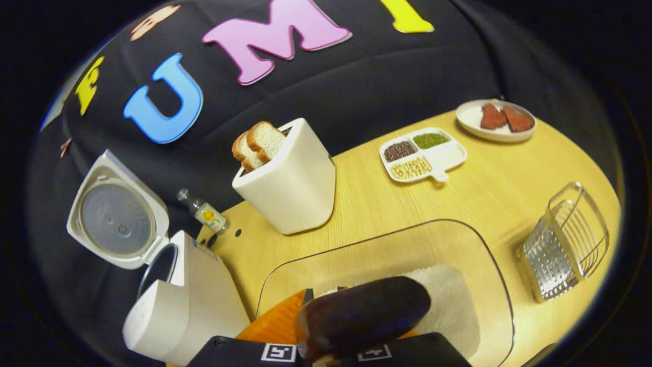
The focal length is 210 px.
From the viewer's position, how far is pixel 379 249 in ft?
0.842

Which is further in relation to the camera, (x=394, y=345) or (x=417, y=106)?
(x=417, y=106)

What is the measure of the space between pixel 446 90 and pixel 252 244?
31.24 inches

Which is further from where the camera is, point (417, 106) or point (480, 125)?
point (417, 106)

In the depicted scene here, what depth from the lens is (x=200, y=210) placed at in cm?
47.2

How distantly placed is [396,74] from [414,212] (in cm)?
48.8

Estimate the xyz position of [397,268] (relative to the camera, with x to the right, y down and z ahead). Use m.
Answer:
(0.091, 0.119, 0.220)

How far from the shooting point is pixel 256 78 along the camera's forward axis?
473 millimetres

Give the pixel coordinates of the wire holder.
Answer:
(566, 242)

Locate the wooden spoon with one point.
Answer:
(363, 318)

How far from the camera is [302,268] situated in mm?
297

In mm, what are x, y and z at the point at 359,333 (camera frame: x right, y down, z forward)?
(13, 64, 54)

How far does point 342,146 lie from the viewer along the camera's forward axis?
24.59 inches

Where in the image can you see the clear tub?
[397, 254]

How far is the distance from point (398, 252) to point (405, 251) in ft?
0.035

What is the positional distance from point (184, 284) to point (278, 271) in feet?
0.584

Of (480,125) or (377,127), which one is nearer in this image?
(480,125)

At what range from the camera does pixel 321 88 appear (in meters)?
0.515

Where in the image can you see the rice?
(453, 304)

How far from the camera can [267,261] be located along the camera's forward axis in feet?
1.159

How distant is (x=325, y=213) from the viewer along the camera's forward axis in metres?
0.341
